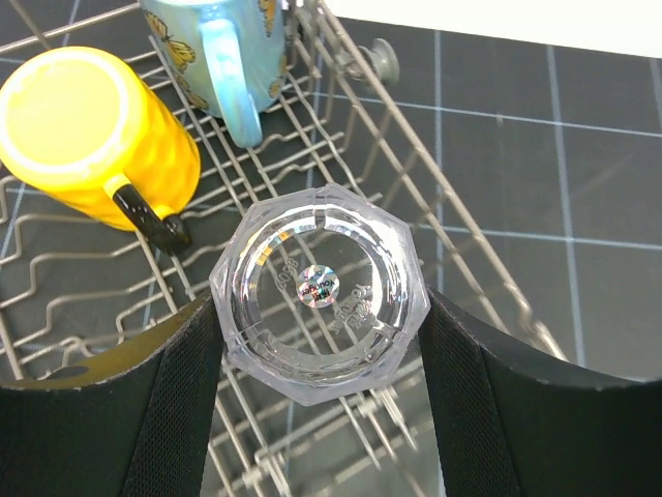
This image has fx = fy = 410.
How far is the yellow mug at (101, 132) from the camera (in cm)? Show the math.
True size ~ 8.2 cm
Opposite edges: (64, 203), (134, 70)
Apparent size = sqrt((134 - 64)**2 + (203 - 70)**2) = 150 px
Distance from the camera = focal length * true size / apparent size = 410 * 8.2 / 150 = 22.4 cm
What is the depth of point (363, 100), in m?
0.342
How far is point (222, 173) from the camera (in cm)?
30.1
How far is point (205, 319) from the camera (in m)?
0.121
